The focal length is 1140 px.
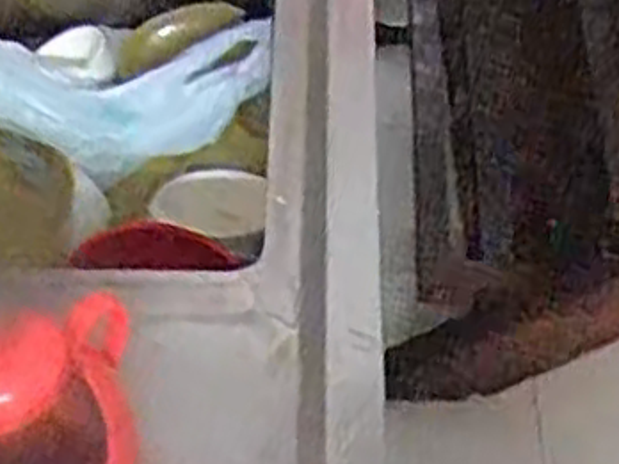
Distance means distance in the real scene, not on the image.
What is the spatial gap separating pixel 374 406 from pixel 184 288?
90.5 centimetres

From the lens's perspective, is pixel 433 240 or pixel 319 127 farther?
pixel 433 240

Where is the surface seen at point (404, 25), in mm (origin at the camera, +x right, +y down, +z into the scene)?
(158, -343, 1885)

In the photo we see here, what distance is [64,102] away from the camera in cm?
104.7

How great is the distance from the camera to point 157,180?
41.95 inches

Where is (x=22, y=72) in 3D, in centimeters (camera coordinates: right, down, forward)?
(-26.5, -14.8, 105.4)

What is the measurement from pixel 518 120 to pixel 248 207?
0.517 metres

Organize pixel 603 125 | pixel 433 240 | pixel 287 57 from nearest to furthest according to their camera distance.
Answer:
1. pixel 287 57
2. pixel 603 125
3. pixel 433 240

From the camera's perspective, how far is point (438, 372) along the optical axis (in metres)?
1.528

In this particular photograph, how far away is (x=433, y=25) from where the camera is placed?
1836mm

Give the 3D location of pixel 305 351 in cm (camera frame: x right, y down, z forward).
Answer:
(-0.3, 6.9, 65.5)

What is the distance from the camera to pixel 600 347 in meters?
1.466

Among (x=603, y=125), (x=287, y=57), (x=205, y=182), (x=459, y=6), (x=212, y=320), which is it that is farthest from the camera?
(x=459, y=6)

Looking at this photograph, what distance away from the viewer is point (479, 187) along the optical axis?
1.477m

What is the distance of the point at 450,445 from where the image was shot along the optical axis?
1581 millimetres

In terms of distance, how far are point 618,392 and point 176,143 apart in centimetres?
78.6

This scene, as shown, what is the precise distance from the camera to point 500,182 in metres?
1.452

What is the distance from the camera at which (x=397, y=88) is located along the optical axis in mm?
1837

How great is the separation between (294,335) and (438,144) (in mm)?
975

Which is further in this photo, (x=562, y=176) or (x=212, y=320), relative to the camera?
(x=562, y=176)

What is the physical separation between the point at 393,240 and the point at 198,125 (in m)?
0.569

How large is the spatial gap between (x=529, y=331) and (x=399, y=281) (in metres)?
0.183

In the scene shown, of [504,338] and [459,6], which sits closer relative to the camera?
[504,338]
